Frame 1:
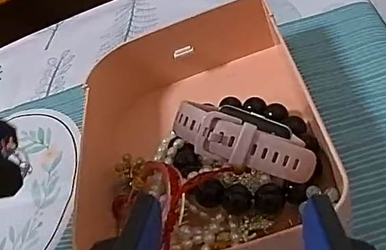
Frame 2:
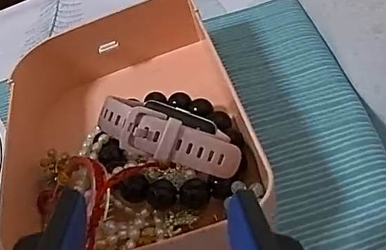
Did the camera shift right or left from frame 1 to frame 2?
right
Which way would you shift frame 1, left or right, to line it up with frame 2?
left
